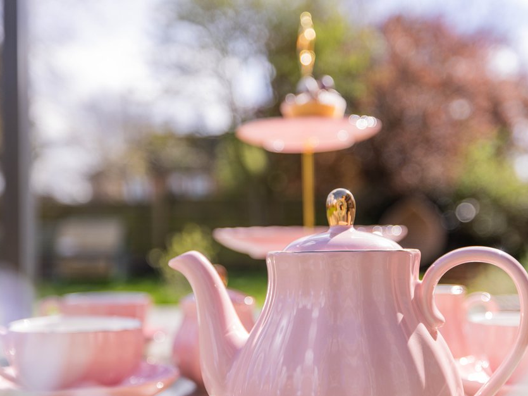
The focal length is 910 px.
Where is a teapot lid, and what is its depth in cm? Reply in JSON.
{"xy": [341, 229], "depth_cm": 60.8}
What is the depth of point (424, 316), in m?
0.580
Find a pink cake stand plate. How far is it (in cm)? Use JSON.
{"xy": [284, 236], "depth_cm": 83.0}
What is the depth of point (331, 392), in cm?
54.4
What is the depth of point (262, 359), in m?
0.569
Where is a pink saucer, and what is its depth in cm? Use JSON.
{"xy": [112, 393], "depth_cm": 68.8}
